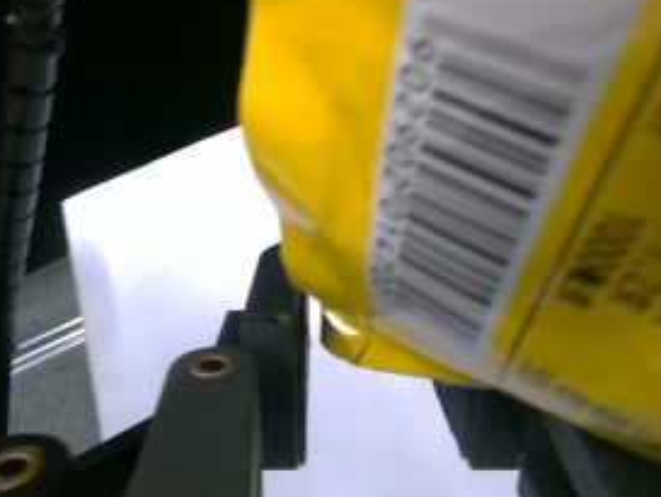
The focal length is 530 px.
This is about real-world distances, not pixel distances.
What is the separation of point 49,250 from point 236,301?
1.097m

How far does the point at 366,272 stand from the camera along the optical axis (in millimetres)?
79

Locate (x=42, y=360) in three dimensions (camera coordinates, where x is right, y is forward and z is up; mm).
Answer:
(-643, 1160, -249)

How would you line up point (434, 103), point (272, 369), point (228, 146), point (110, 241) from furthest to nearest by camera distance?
1. point (228, 146)
2. point (110, 241)
3. point (272, 369)
4. point (434, 103)

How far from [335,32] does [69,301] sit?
1.382 metres

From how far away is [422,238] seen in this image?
0.071 meters

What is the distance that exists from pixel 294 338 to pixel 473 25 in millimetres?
51

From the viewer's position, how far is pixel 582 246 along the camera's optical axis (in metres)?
0.059

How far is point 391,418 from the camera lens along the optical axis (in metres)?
0.210

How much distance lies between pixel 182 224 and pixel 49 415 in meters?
0.943

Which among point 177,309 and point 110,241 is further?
point 110,241

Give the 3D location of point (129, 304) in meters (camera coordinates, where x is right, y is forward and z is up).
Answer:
(-0.108, 0.282, -0.030)

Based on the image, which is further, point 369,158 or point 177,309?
point 177,309

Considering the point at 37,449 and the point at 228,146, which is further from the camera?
the point at 228,146

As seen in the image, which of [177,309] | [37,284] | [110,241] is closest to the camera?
[177,309]

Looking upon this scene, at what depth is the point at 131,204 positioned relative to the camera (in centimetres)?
34.5

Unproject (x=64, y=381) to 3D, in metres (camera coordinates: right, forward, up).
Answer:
(-0.566, 1.104, -0.283)

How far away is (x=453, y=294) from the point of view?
7.2 centimetres

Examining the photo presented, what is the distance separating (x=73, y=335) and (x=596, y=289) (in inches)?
51.38

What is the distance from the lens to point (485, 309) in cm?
7.1

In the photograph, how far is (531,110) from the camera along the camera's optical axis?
4.6 centimetres

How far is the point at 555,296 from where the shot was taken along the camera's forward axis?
64 mm
